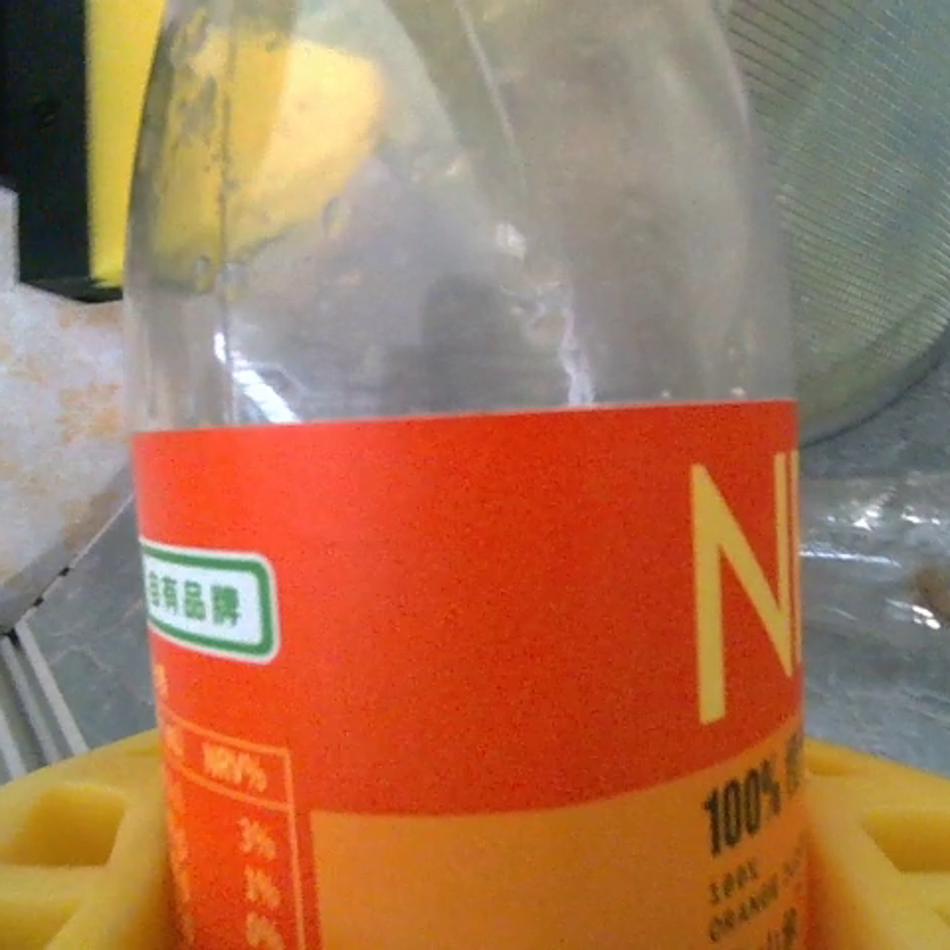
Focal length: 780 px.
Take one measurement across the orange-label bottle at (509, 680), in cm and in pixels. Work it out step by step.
Actual span ~ 5.0 cm
Edges: (157, 687), (800, 675)
Span in the image = sqrt((800 - 157)**2 + (687 - 675)**2) = 643 px
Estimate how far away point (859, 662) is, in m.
0.28
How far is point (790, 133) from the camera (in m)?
0.21
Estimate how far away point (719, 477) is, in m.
0.06
